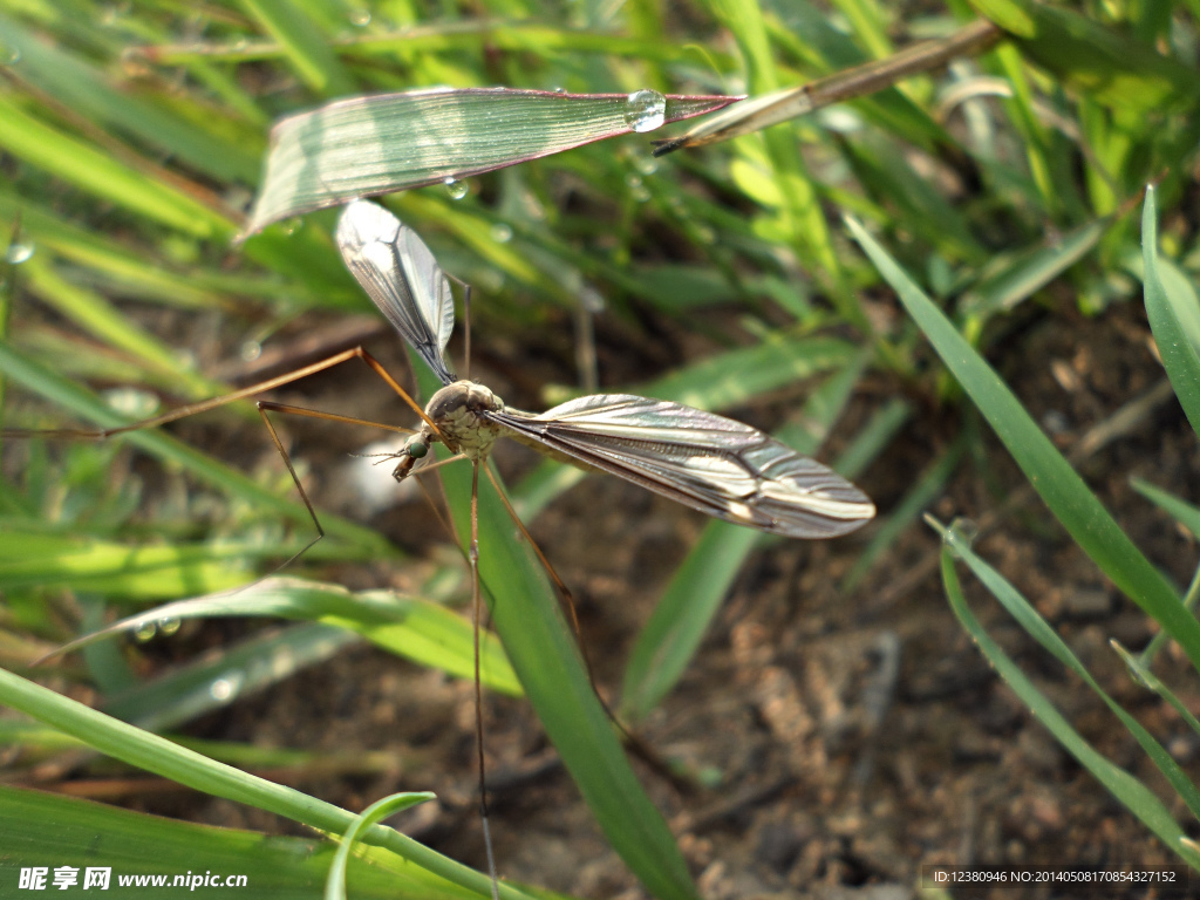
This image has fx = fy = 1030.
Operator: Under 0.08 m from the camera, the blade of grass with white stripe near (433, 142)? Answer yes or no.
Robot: Yes
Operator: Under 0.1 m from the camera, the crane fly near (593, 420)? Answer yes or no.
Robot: Yes
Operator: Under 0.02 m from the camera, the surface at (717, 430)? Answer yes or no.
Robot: No
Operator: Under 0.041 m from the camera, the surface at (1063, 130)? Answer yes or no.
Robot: No
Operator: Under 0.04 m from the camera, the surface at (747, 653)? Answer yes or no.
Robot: No
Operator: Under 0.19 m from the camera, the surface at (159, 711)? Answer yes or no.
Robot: Yes
